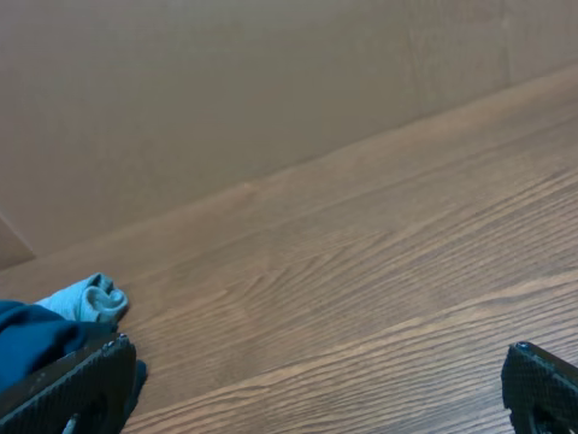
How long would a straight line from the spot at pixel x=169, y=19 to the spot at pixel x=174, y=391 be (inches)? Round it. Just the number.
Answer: 18
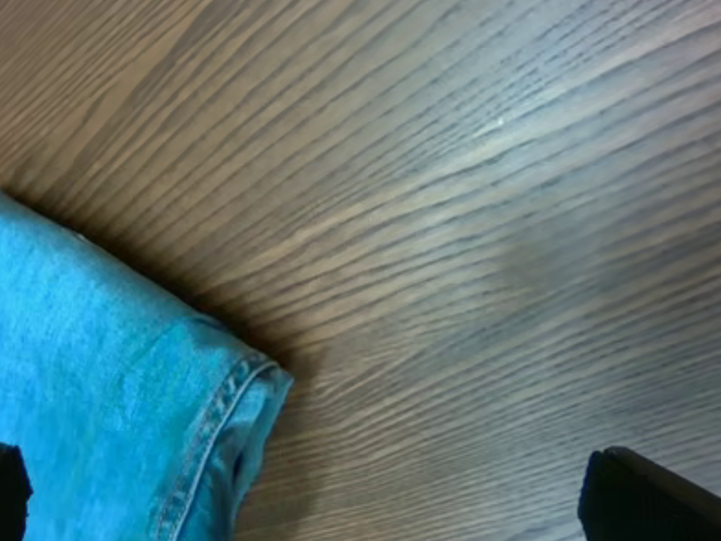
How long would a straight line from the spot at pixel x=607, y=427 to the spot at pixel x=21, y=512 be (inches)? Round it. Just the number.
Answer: 9
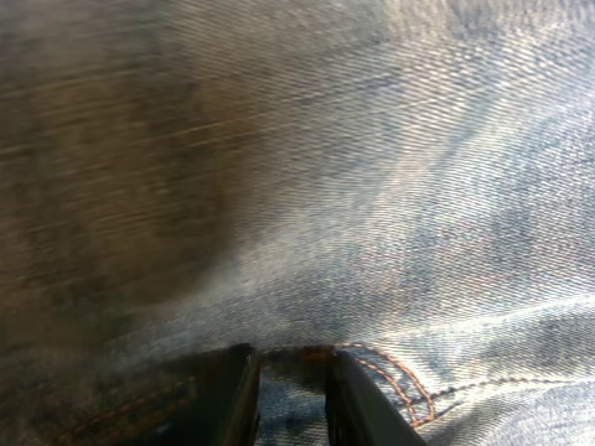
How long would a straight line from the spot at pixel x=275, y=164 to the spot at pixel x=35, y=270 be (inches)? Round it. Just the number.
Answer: 2
